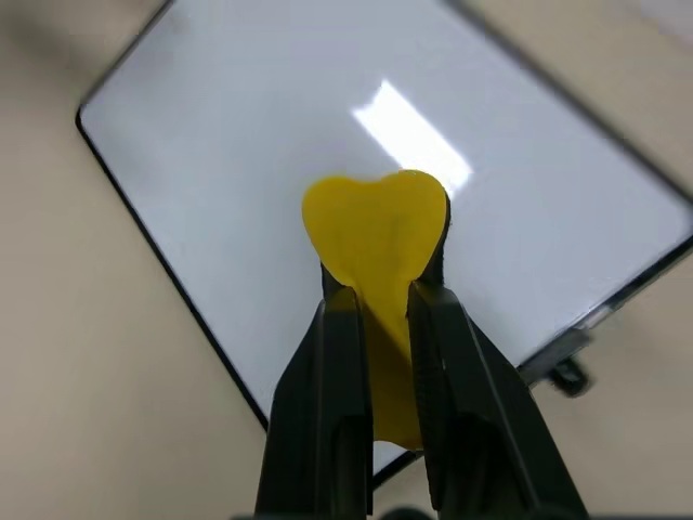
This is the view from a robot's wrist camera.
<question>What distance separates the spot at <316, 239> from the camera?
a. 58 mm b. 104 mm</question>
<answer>b.</answer>
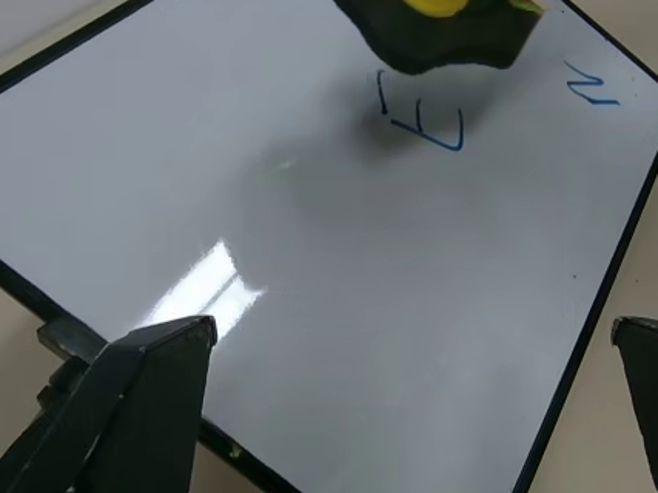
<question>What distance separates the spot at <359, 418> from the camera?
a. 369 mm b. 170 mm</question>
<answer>b.</answer>
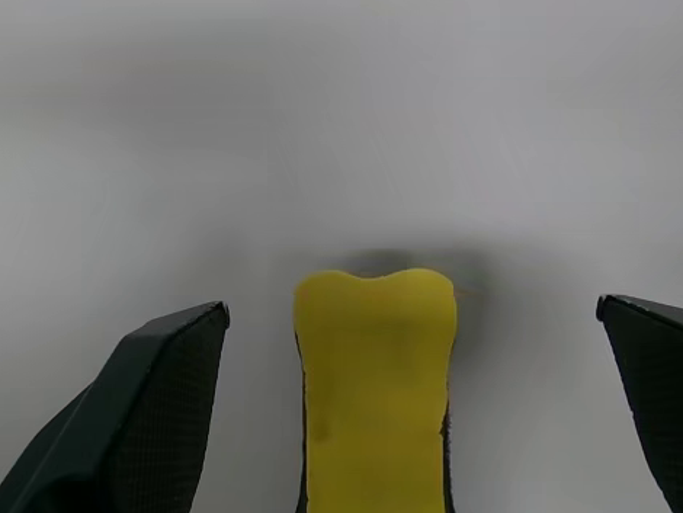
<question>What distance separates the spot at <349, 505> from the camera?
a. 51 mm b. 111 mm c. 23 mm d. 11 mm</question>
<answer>b.</answer>
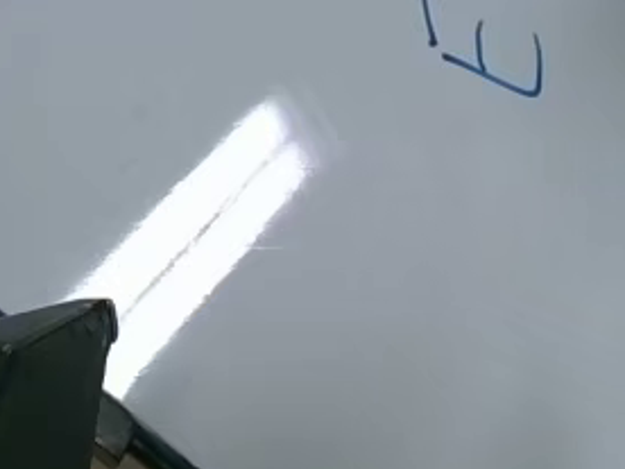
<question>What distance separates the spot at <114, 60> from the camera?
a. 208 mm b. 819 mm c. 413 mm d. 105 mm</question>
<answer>a.</answer>
